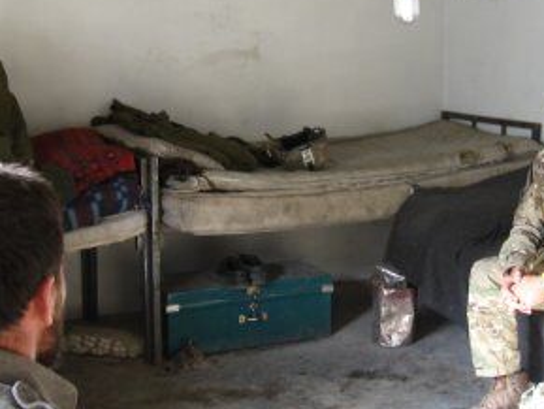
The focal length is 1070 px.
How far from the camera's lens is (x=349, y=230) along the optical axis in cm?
581

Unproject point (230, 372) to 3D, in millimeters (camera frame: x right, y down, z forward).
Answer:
(-171, 693, 4432)

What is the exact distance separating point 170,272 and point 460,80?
1.99 meters

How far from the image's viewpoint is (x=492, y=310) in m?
3.86

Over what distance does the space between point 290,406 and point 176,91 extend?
1.82 m

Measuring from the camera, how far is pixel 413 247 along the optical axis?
15.2 feet

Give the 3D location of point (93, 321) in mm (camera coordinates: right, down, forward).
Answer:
(-834, 544, 4989)

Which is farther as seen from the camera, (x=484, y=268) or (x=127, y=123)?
(x=127, y=123)

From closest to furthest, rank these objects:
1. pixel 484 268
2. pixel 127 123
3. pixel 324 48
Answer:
1. pixel 484 268
2. pixel 127 123
3. pixel 324 48

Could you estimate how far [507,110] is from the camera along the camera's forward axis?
5.61 m

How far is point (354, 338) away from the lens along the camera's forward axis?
15.9 feet

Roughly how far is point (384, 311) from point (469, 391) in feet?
2.07

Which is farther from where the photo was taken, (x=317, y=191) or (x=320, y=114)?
(x=320, y=114)

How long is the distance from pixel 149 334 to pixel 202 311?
0.80ft

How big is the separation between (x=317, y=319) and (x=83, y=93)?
1.50 m

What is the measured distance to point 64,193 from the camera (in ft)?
13.6

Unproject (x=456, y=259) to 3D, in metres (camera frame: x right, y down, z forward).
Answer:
(0.75, 0.22, 4.34)

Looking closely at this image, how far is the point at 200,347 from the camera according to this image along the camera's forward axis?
4.61 meters

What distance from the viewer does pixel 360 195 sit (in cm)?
481

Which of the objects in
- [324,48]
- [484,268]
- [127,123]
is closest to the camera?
[484,268]

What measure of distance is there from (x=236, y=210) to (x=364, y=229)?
154 centimetres

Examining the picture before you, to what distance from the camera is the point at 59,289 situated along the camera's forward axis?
5.11 feet

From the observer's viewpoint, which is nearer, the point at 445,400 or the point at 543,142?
the point at 445,400
